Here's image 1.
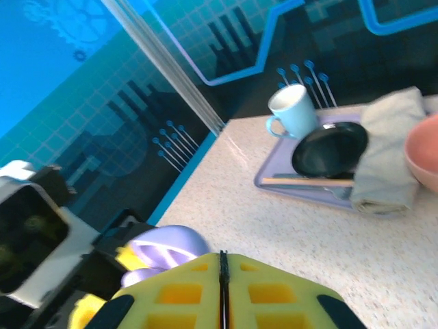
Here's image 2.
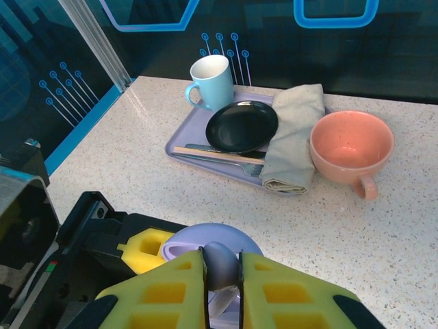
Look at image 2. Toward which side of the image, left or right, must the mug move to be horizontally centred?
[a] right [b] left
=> [b] left
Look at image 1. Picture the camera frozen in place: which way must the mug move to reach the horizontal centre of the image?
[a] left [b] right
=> [a] left
